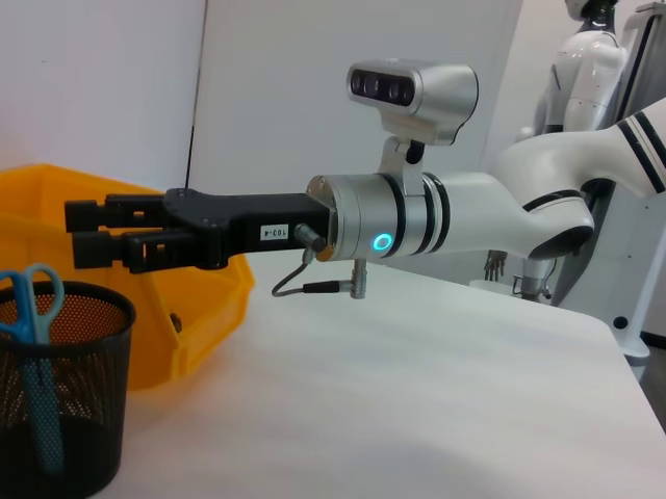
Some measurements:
Is the holder located at (66, 417) less than 0.7 meters out from the lens?
Yes
The point at (165, 292) further away than the scissors located at (31, 304)?
Yes
For this image, determine the depth of the point at (196, 217). Tell me briefly.
Roughly 0.341 meters from the viewpoint.
Tell me how far it is between the point at (196, 217) and the point at (407, 387). Answer in a sentence.
It comes to 0.291 meters.
How far into the scene is the point at (407, 387), counting from the camera? Tell me briefly.
Somewhere near 0.555 meters.
How far from the scissors located at (31, 304) is the point at (234, 375)? Answer in a sentence.
My estimate is 0.196 meters.
Find the distance between the point at (234, 375) and the camera. Tell me briefly.
0.522 meters.
